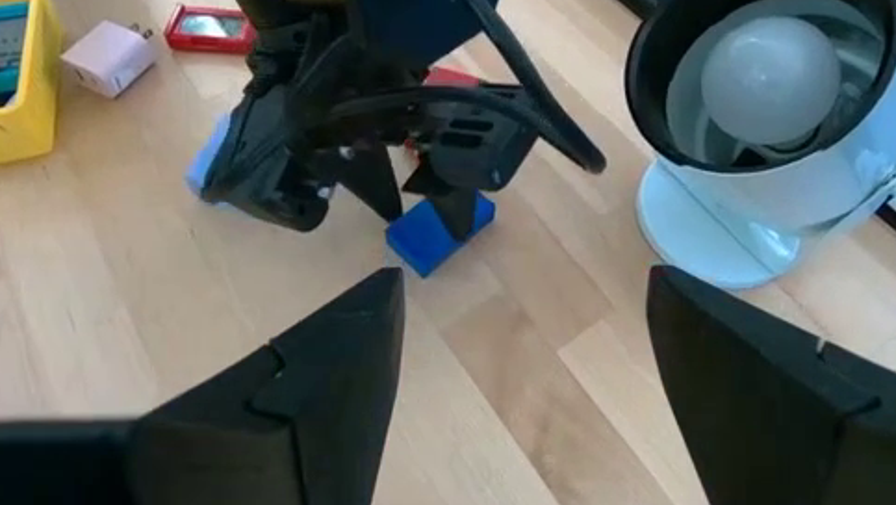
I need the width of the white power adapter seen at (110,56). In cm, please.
5.5 cm
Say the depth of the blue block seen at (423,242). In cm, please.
35.8 cm
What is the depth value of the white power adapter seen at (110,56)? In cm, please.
41.3 cm
